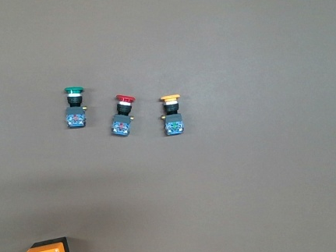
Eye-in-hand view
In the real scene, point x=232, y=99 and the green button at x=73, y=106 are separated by 32.1 centimeters, point to point.
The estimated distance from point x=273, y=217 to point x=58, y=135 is 48.2 centimeters.
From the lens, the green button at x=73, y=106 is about 58.8 centimeters away.
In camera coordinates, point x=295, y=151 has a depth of 64.8 centimeters.
